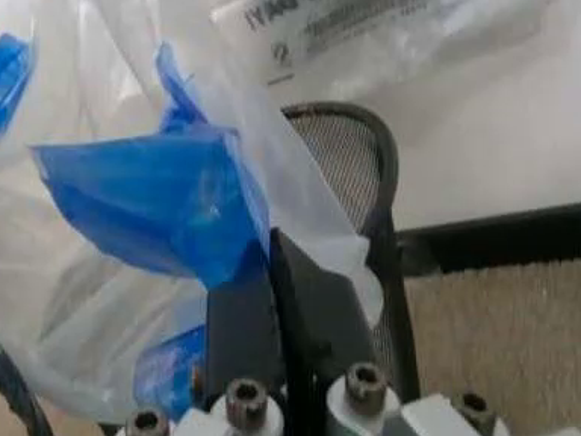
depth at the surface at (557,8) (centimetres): 48.2
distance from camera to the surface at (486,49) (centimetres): 49.9
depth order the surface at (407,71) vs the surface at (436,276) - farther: surface at (436,276)
